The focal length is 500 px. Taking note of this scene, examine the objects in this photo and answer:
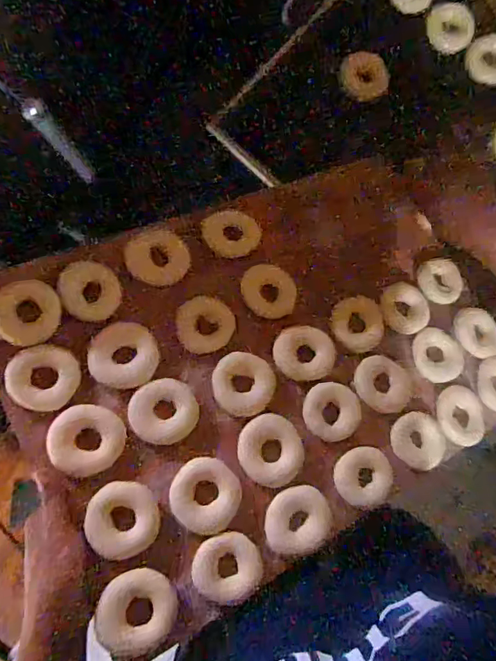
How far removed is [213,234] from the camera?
62.5cm

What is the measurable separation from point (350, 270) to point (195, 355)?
0.777 ft

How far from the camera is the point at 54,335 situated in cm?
53.8

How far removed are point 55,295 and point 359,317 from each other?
35.9 centimetres

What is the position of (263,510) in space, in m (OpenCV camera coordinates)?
(0.017, 0.191, 0.530)

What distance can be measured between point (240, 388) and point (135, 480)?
0.149 meters

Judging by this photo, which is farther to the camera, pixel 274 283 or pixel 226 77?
pixel 226 77

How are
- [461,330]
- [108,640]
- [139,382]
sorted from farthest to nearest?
[461,330], [139,382], [108,640]

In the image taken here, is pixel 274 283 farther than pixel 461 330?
No

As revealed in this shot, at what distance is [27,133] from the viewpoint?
57.5 centimetres

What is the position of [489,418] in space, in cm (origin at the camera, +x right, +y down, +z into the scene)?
(31.5, 11.5, 63.8)

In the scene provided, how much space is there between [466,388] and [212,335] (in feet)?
1.115

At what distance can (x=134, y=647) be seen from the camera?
46.4cm

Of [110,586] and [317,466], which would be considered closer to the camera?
[110,586]

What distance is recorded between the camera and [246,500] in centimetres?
52.8

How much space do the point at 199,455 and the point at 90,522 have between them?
121mm

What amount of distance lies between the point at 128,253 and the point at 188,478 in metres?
0.267

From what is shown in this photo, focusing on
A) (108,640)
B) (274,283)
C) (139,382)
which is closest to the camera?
(108,640)

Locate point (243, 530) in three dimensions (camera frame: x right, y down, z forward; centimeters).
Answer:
(-0.4, 20.7, 51.8)

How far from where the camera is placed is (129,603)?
1.559 ft

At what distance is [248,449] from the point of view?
54.5cm

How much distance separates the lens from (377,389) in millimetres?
608

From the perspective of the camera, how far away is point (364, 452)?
580 millimetres
